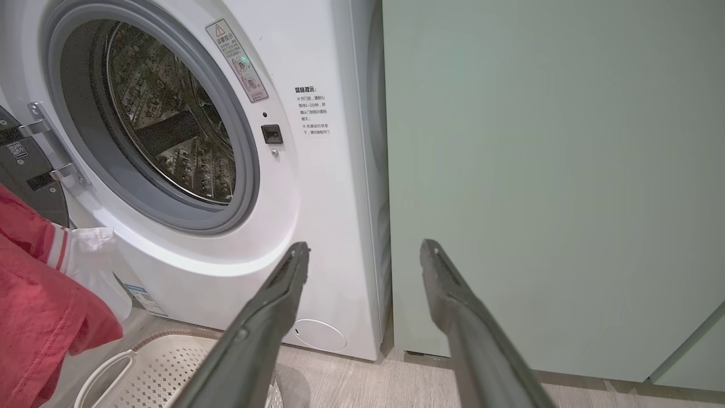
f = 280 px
the point at (641, 158) observed depth (mm): 242
the point at (622, 79) depth (mm): 211
depth at the point at (562, 152) (mm): 254
the point at (205, 47) to the point at (557, 158) straight line (mm): 373
the point at (394, 271) vs the point at (289, 103) closest: point at (289, 103)
